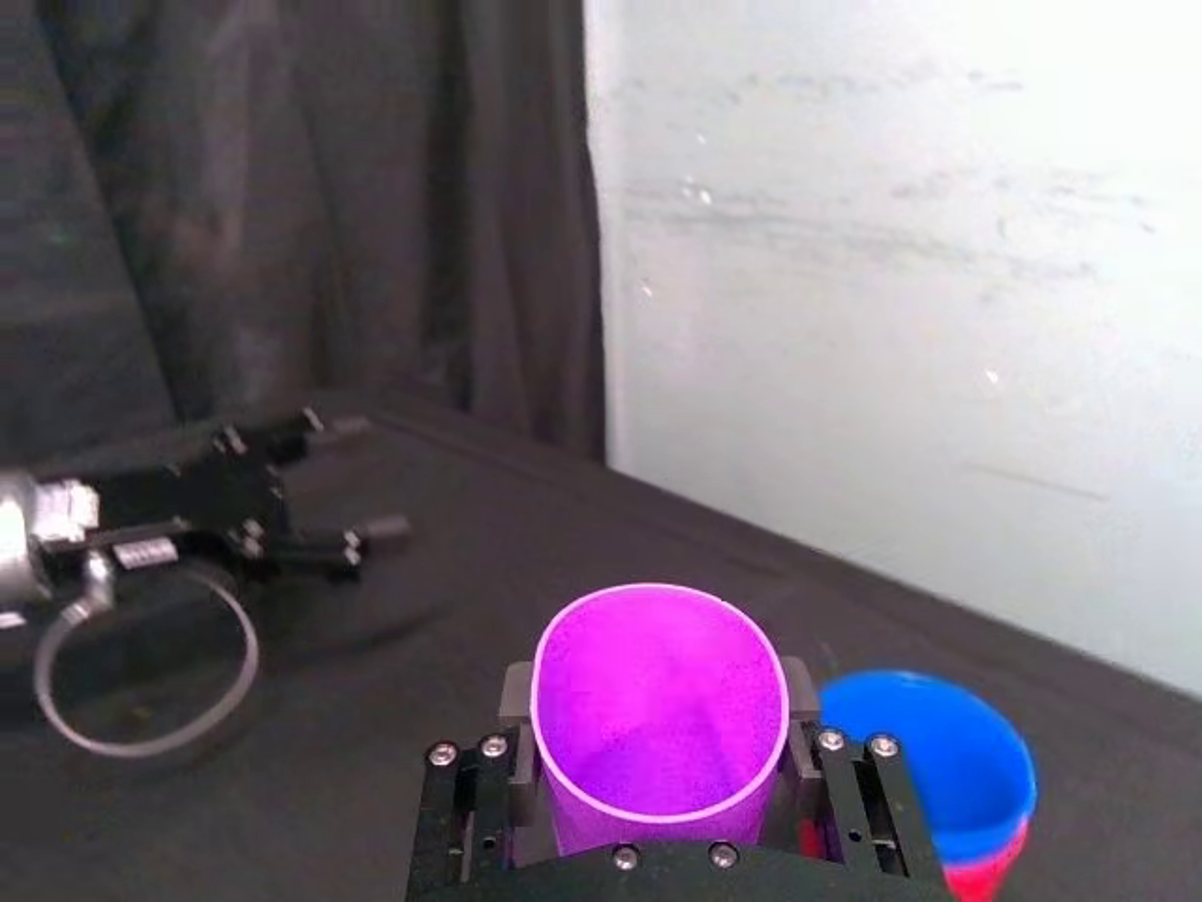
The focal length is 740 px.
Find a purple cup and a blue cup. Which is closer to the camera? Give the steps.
Purple cup: pixel (658, 724), depth ≈ 19.3 cm
Blue cup: pixel (930, 752), depth ≈ 25.2 cm
Depths: 19.3 < 25.2
Answer: purple cup
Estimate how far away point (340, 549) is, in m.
0.33
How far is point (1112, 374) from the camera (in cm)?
58.5
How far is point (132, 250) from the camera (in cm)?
66.7
